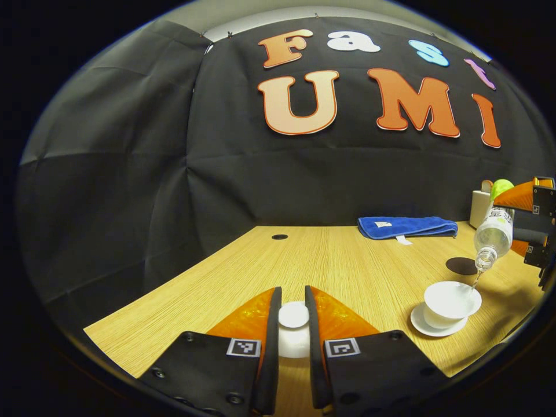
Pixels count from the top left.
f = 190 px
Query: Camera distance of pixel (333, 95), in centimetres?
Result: 55.5 centimetres
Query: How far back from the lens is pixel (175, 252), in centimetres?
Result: 62.1 centimetres
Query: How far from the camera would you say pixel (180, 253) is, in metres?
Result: 0.648 metres
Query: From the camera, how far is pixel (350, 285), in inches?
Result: 12.1 inches
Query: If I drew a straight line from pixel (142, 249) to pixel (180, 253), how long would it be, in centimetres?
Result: 18.5 centimetres
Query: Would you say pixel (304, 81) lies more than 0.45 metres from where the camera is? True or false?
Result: true
